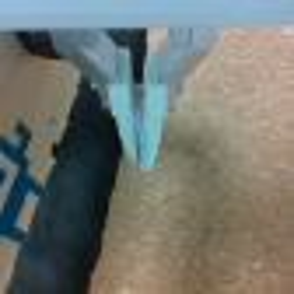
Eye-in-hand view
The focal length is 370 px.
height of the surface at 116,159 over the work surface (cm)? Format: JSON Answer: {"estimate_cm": 1.7}
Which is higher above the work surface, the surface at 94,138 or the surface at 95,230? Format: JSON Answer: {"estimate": "surface at 94,138"}
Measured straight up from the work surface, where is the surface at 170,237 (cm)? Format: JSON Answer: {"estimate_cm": 0.0}
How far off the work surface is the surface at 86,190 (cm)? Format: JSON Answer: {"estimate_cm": 3.7}
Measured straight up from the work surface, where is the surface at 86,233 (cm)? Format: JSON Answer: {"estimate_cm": 3.0}
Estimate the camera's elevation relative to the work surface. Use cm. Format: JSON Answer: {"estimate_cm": 29.4}
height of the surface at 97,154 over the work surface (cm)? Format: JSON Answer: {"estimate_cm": 3.7}
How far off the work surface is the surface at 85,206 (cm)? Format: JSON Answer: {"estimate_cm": 3.5}
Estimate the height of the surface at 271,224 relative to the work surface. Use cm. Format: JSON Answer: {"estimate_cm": 0.0}
